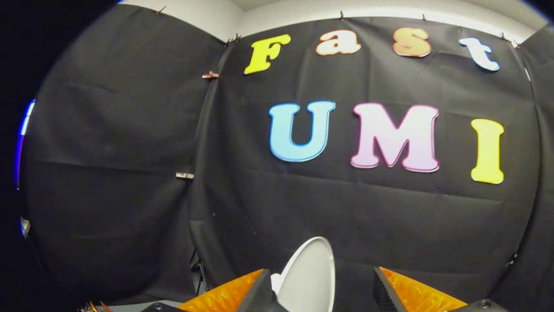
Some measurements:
What's the depth to the surface at (352, 62)? Tell me briefly. Roughly 36.6 inches from the viewpoint.
What's the depth to the surface at (461, 55)? Tell me briefly. Maybe 25.0 inches.
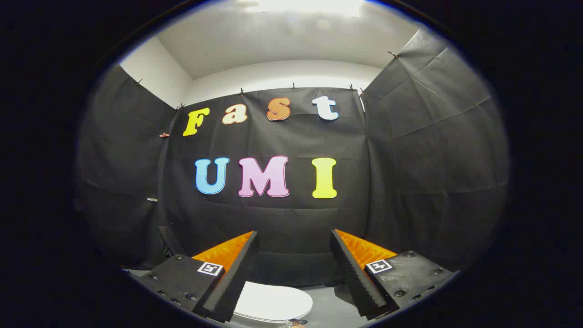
What's the depth to the surface at (257, 125)? Tell me briefly. Roughly 43.8 inches from the viewpoint.
What's the depth to the wall at pixel (410, 159)? Tell me briefly. Maybe 25.4 inches.
